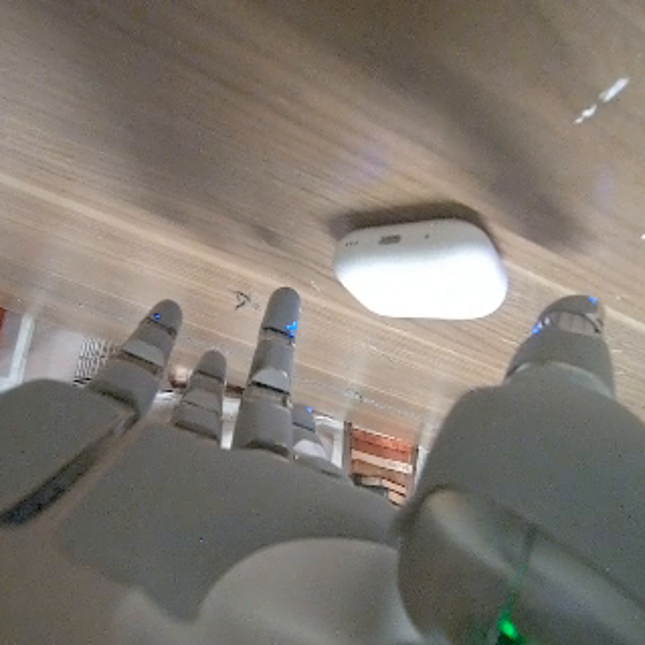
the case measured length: 59 mm
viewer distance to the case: 151 mm
